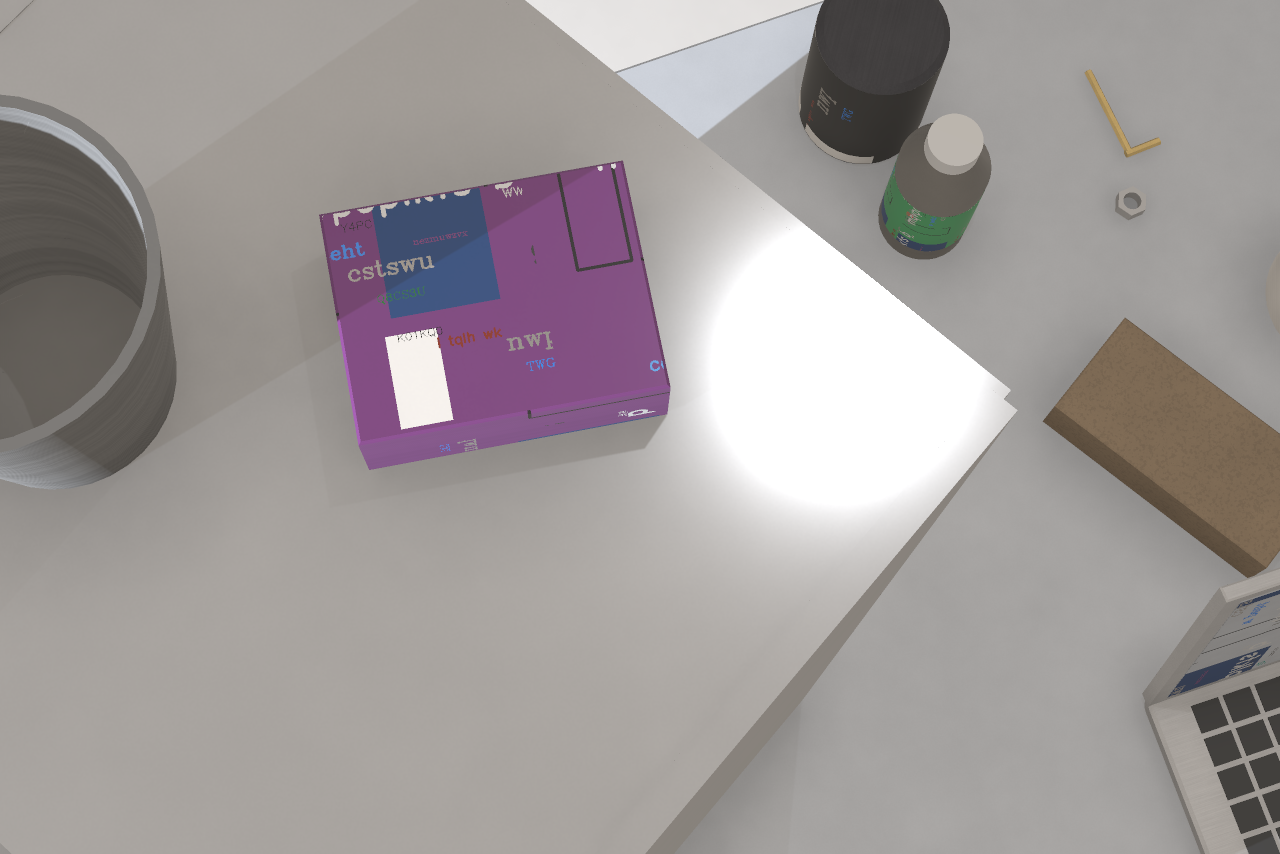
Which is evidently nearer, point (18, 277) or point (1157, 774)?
point (18, 277)

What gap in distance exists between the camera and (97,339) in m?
0.57

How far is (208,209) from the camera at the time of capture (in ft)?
1.91

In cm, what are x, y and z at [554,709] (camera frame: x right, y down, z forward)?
(-2.2, 7.4, 55.1)

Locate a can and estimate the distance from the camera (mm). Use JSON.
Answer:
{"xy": [871, 75], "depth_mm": 1150}

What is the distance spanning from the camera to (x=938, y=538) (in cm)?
119.8

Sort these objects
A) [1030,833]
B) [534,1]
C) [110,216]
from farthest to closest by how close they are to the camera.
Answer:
1. [534,1]
2. [1030,833]
3. [110,216]

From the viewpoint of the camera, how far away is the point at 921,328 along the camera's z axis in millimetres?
579

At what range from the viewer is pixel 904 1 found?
1161 millimetres

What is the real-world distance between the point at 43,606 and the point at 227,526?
0.170ft

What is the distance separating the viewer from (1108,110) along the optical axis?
1.26m

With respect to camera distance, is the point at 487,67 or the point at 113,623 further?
the point at 487,67

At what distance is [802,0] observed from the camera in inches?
85.94

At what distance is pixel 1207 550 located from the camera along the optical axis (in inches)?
47.22

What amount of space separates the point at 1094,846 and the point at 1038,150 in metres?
0.41

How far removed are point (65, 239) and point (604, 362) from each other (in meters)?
0.14

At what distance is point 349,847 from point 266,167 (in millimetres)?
188

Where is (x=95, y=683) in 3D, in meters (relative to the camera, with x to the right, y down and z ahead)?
(-0.142, 0.067, 0.550)

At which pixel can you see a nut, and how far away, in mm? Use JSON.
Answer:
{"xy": [1136, 197], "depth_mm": 1248}
